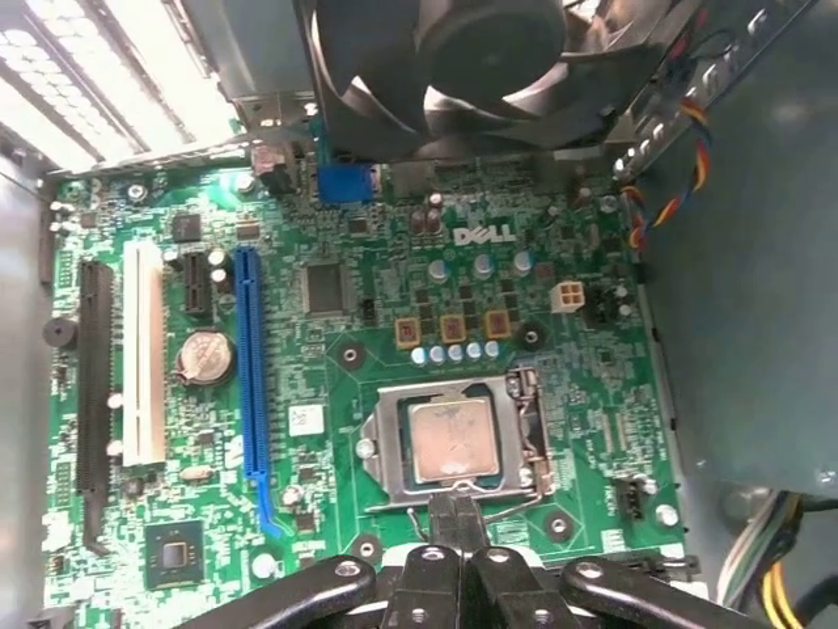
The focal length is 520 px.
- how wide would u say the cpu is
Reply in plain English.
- Somewhere near 32 mm.
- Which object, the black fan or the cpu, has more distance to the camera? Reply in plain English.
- It's the cpu.
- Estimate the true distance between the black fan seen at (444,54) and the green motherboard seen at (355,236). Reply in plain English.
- They're about 103 mm apart.
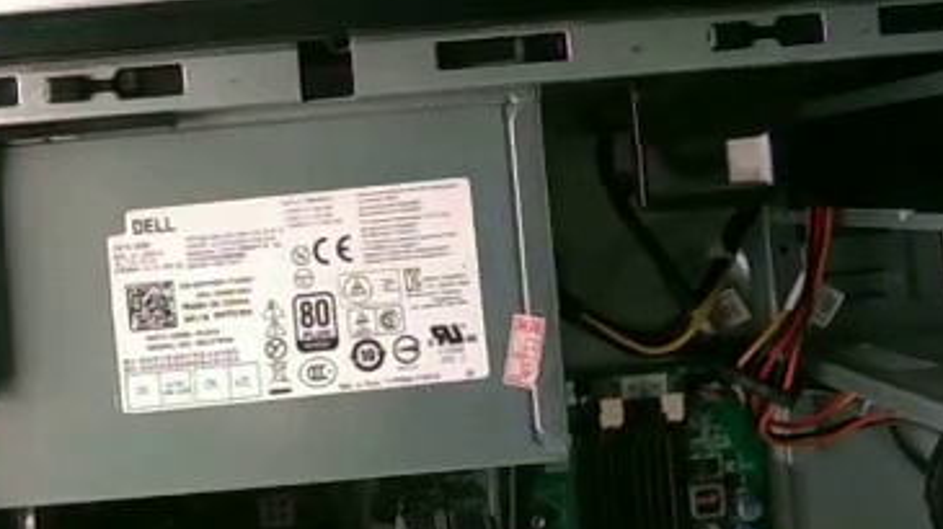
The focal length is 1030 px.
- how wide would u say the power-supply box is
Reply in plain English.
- Somewhere near 77 mm.
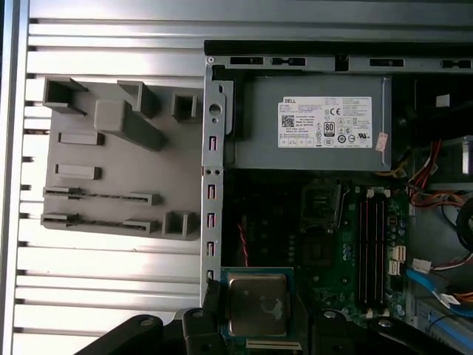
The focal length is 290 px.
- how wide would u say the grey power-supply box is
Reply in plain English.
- Somewhere near 78 mm.
